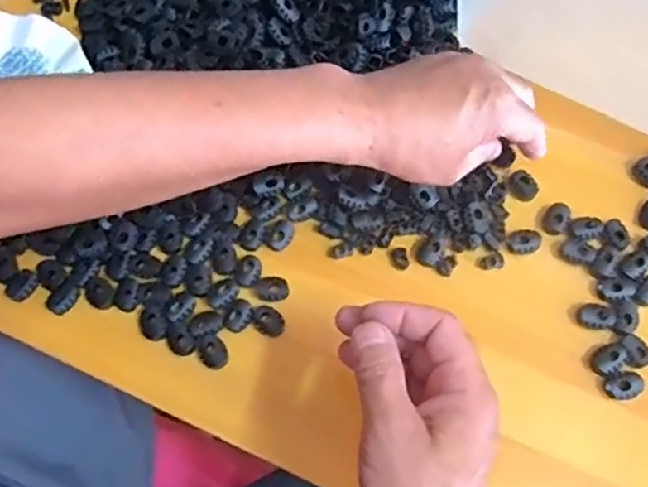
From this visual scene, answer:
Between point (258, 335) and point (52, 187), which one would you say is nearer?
point (52, 187)

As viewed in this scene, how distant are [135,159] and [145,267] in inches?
5.54

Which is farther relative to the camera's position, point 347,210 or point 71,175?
point 347,210

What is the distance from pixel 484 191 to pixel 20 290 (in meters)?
0.323

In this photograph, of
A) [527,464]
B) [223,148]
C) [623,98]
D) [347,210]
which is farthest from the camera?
[623,98]

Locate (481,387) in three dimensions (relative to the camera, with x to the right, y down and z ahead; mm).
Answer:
(75, 69, 314)

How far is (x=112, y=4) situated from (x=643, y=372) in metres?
0.461

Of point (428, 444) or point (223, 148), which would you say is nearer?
point (428, 444)

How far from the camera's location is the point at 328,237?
1.483 ft

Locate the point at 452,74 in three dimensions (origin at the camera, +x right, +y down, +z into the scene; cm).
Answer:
(7.4, -9.8, 38.0)

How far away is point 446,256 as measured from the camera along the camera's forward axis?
44.6 cm

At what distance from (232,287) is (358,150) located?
13.4cm

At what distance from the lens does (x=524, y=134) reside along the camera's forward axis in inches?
15.92

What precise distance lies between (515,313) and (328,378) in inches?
5.17

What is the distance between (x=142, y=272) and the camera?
0.445 m

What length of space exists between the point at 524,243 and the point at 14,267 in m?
0.346

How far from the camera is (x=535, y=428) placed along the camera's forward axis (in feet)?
1.356

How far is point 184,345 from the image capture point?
1.400ft

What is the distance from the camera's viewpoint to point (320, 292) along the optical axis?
44.1cm

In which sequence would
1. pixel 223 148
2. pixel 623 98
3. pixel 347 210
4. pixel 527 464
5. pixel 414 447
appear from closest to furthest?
1. pixel 414 447
2. pixel 223 148
3. pixel 527 464
4. pixel 347 210
5. pixel 623 98

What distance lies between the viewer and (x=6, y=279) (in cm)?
44.3

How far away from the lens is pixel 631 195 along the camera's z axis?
0.461 metres

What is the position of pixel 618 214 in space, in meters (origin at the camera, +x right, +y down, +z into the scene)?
(0.205, -0.020, 0.455)
